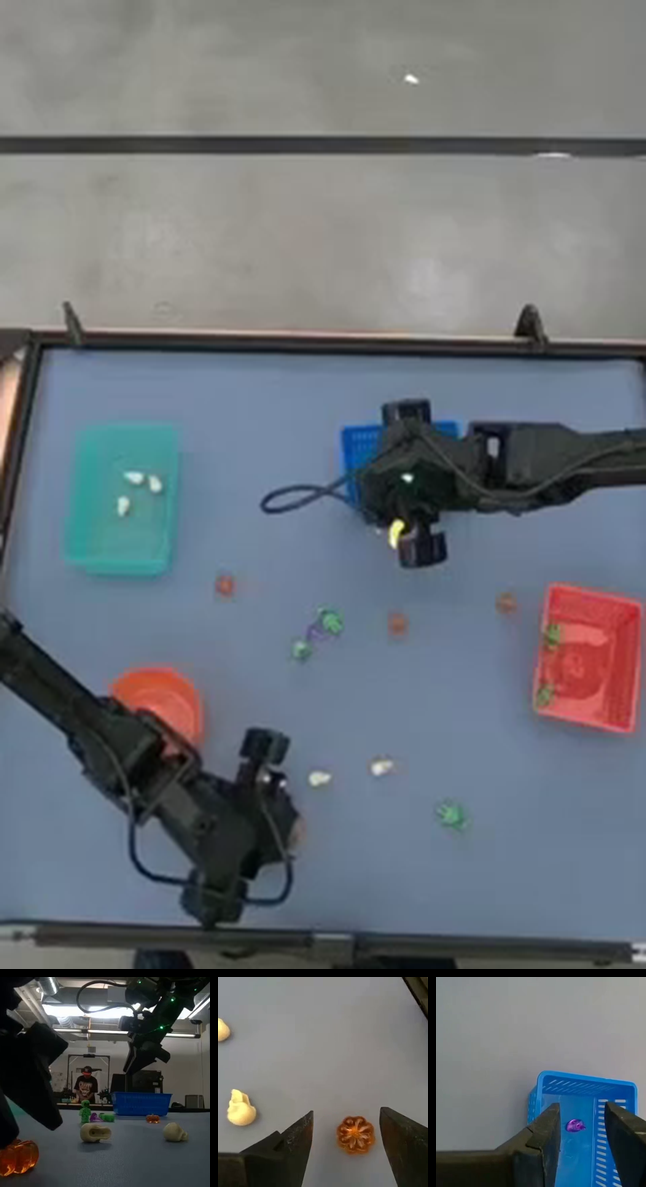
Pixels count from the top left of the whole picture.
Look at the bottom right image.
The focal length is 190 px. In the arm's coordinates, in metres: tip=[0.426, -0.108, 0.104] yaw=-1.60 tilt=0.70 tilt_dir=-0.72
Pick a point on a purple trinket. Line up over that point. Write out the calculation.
Purple trinket: pixel (576, 1125)
Where the gripper would land: (528, 1112)
Offset right in the picture ~ 0.055 m
Offset up in the picture ~ -0.014 m
Picture right, in the arm's axes = (cos(yaw), sin(yaw)) = (cos(-1.60), sin(-1.60)) = (-0.029, -1.000)
Picture up, in the arm's axes = (-sin(yaw), cos(yaw)) = (1.000, -0.029)
Move = offset right * picture right + offset up * picture up = 0.055 * (-0.029, -1.000) + (-0.014) * (1.000, -0.029) = (-0.016, -0.055) m
Goal = tip + move = (0.426, -0.108) + (-0.016, -0.055) = (0.410, -0.163) m
Length of the move = sqrt((-0.016)**2 + (-0.055)**2) = 0.057 m
Lined up before the move (within 0.02 m)? 0.057 >= 0.02, so no
